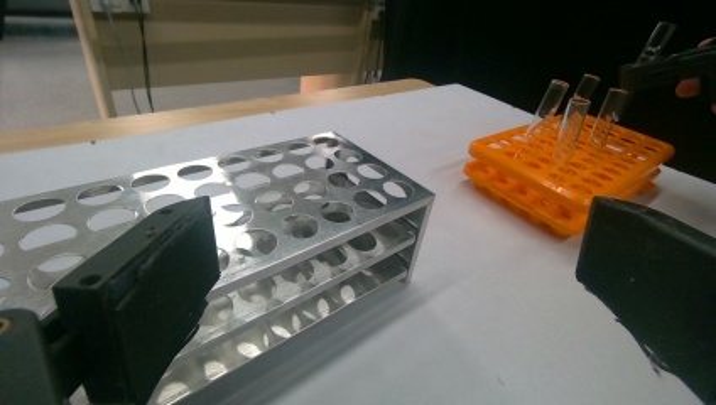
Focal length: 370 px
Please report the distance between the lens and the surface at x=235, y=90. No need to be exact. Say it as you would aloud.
two thousand two hundred sixty-two millimetres
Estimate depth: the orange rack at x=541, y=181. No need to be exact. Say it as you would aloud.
three hundred fifteen millimetres
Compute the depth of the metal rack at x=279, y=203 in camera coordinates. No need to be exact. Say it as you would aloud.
one hundred ninety-three millimetres
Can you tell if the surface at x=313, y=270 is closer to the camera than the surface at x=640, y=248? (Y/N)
N
